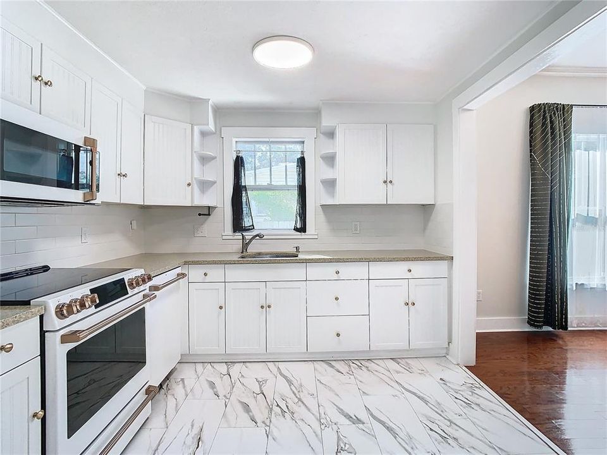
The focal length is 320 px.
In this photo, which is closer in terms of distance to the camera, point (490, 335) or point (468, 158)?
point (468, 158)

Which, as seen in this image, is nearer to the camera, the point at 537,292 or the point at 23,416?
the point at 23,416

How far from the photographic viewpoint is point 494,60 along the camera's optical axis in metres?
2.29

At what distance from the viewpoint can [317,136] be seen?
3.44 m

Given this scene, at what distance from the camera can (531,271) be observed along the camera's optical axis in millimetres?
3363

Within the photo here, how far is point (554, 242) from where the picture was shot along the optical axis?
130 inches

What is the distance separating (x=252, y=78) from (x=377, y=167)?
142 cm

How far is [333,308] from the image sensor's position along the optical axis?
9.33 ft

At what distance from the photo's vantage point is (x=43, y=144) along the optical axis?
1.47 meters

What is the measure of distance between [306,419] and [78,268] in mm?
1733

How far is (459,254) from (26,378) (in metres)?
2.85

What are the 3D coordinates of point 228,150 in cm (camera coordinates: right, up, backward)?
(-79, 81, -338)

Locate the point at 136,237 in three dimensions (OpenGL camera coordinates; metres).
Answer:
(-1.65, -0.10, -3.18)

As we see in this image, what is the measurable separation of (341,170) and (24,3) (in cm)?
241

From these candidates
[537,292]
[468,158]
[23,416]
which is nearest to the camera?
[23,416]

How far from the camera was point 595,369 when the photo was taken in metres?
2.64

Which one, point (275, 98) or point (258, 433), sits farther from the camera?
point (275, 98)

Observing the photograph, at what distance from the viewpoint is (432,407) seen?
83.7 inches

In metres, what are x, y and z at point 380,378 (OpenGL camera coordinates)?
(0.61, -1.19, -2.54)

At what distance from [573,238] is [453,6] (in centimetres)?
301

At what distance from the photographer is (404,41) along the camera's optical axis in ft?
6.79

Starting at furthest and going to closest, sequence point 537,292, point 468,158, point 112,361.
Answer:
point 537,292 > point 468,158 > point 112,361

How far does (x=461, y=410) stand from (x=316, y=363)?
3.86ft
